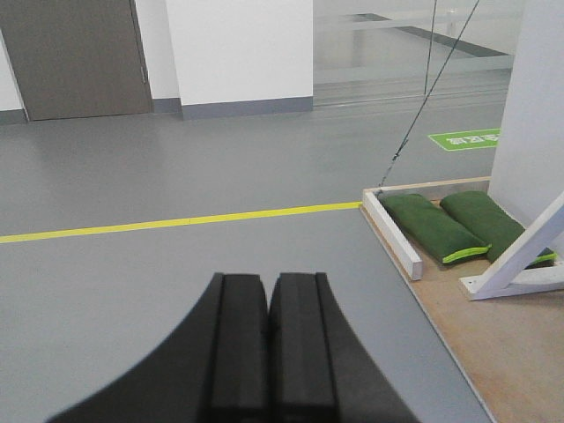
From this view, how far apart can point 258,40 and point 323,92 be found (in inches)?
25.57

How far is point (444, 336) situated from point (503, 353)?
5.84 inches

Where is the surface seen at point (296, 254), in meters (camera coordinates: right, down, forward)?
(0.102, 0.229, 1.627)

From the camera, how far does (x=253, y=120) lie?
9.928 feet

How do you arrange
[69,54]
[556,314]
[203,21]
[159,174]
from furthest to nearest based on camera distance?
[69,54] → [203,21] → [159,174] → [556,314]

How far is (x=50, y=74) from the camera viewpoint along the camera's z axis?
10.244 feet

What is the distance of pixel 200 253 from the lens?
5.484 ft

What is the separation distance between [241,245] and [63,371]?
729 mm

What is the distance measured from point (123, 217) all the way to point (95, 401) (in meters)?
1.97

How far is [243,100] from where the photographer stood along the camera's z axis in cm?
308.7

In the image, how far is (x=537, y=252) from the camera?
1.28m

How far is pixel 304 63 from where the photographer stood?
300.6 cm

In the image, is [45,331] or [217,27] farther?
[217,27]

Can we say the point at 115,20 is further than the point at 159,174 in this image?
Yes

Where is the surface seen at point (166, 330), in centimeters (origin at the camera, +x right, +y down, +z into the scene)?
(-30.7, 41.3, 131.3)

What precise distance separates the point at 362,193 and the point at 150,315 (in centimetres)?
99.2

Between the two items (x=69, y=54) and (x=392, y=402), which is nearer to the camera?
(x=392, y=402)

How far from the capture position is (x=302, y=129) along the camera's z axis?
9.196ft

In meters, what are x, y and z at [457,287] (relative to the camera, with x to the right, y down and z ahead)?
(0.601, 0.302, 1.397)

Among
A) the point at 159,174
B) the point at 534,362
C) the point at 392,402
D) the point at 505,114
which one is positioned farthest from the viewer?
the point at 159,174

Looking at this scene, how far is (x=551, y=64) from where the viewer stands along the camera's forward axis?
1.42 m

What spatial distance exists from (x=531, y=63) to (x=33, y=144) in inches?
109.28

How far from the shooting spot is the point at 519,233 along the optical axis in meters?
1.51
